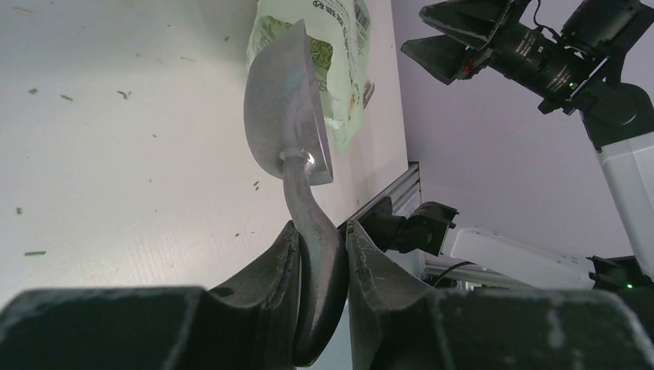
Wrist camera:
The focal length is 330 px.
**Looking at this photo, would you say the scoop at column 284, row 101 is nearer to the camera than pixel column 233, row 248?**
yep

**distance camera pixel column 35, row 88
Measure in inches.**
approximately 8.5 in

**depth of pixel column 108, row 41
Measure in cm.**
approximately 25.1 cm

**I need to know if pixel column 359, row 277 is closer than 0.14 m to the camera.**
yep

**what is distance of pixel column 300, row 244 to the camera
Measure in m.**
approximately 0.114 m

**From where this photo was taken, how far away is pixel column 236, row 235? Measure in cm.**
approximately 36.0 cm

